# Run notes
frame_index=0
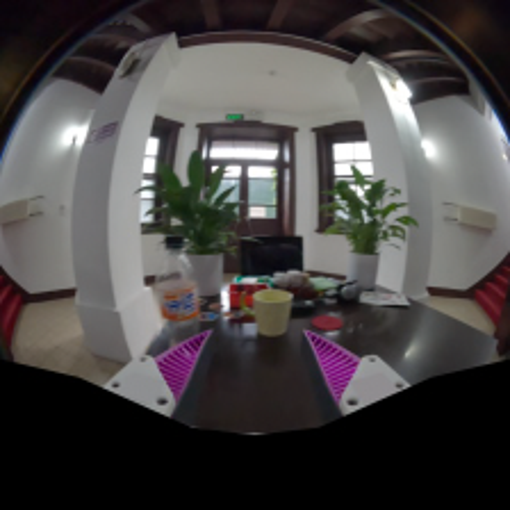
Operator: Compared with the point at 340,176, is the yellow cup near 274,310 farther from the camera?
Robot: nope
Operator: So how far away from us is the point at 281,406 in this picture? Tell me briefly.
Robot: 0.223 m.
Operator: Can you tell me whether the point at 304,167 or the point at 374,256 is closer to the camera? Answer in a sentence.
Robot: The point at 374,256 is the nearer one.
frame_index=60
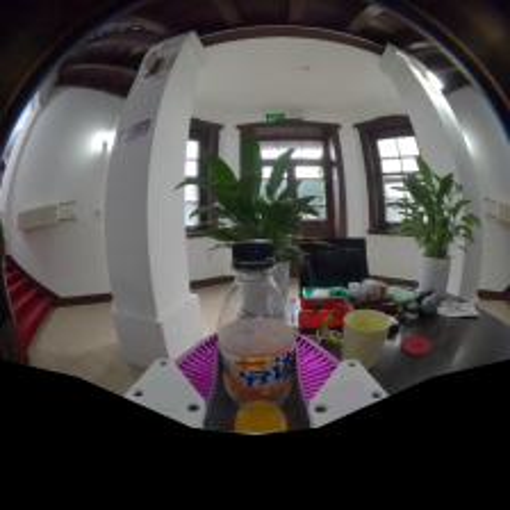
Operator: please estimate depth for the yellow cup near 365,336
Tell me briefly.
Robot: Somewhere near 0.252 m.
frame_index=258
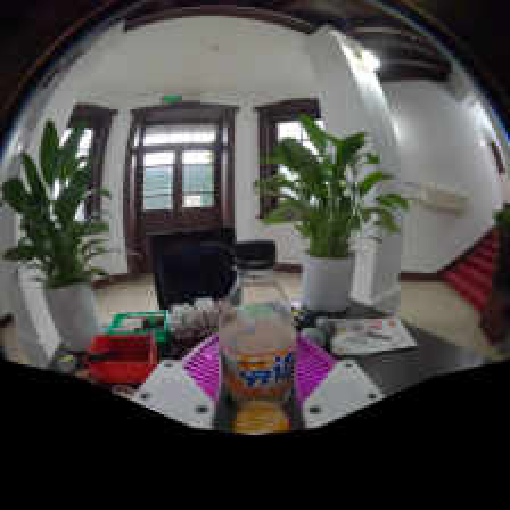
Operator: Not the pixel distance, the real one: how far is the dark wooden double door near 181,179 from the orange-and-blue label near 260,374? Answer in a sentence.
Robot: The distance is about 3.629 m.
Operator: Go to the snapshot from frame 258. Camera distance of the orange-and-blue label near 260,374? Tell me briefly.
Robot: Depth: 0.100 m.
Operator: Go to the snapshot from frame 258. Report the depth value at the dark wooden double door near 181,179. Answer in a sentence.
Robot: The camera is 3.170 m from the dark wooden double door near 181,179.
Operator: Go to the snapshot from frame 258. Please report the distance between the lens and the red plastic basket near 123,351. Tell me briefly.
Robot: Roughly 0.298 m from the viewpoint.
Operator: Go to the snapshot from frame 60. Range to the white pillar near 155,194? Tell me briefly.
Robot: 1.054 m, roughly.
